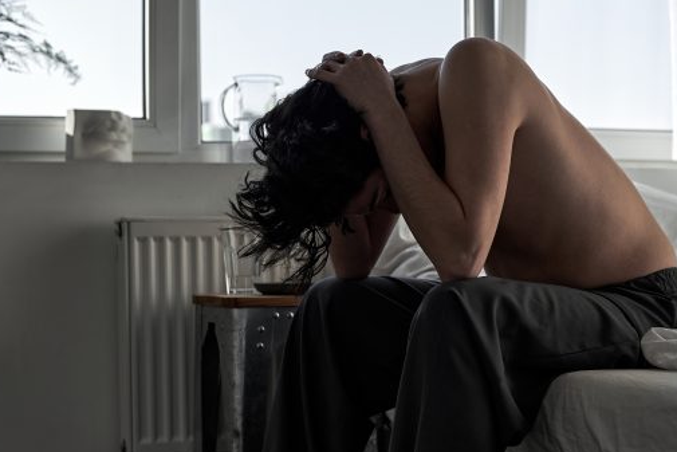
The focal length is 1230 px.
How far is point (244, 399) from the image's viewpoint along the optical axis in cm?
229

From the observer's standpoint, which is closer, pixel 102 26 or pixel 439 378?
pixel 439 378

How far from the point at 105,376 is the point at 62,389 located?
0.09 m

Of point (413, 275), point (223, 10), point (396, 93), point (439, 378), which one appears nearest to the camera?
point (439, 378)

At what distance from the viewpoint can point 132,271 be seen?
2577mm

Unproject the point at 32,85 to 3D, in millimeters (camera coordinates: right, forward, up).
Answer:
(-672, 2750, 307)

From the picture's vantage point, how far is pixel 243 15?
2888mm

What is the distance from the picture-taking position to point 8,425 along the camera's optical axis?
256 centimetres

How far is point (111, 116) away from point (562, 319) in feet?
4.18

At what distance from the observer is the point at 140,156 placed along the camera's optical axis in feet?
9.14

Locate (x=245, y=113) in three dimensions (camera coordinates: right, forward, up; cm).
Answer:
(-20, 276, 25)

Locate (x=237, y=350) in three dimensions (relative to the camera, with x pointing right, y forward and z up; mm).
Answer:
(-188, 2291, -233)

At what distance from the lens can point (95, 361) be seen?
103 inches

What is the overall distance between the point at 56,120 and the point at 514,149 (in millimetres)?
1291

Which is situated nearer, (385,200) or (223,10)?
(385,200)

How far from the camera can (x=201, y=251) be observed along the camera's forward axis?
8.67 feet

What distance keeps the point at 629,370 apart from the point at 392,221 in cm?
55

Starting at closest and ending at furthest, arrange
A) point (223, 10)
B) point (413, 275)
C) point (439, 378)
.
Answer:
point (439, 378) → point (413, 275) → point (223, 10)

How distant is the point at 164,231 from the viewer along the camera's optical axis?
2.60 meters

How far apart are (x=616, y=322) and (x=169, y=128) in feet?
4.48

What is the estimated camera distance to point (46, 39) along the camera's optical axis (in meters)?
2.76

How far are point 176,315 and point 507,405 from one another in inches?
46.8

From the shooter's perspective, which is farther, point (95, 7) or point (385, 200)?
point (95, 7)
